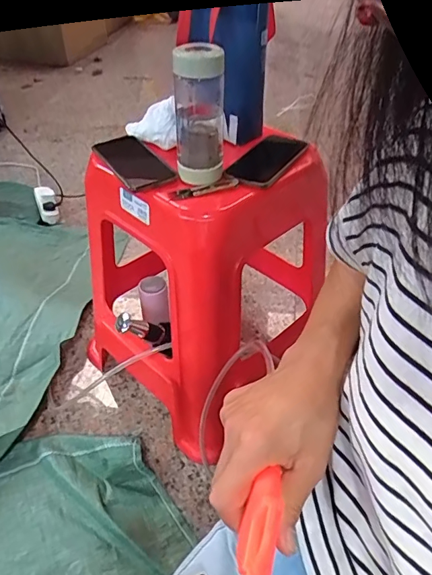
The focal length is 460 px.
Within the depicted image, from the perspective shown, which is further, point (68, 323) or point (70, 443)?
point (68, 323)

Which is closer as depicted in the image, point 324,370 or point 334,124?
point 324,370

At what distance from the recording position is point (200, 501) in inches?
32.36

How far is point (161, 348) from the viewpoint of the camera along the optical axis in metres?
0.771

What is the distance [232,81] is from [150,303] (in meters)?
0.435

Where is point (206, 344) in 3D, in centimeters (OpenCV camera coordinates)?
(-1.6, 9.7, 77.8)

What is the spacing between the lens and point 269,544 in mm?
270

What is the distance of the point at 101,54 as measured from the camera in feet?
7.891

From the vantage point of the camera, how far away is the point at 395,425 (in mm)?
282

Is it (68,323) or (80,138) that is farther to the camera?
(80,138)

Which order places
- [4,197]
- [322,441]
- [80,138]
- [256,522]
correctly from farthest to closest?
[80,138], [4,197], [322,441], [256,522]

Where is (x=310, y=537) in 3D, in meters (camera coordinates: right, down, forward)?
(0.073, 0.193, 0.356)

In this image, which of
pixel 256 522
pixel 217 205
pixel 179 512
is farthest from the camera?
pixel 179 512

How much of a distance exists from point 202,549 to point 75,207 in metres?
1.223

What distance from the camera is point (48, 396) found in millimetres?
956

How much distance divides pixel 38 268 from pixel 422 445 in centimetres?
112.2

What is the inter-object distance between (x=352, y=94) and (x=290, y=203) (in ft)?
1.106

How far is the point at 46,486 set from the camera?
2.720 ft

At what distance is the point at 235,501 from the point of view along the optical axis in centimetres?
30.6

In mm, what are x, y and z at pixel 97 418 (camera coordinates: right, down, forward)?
(-242, 266, 941)

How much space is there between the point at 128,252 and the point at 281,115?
68.6cm

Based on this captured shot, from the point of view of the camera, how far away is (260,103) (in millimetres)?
760

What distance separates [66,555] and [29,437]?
245 mm
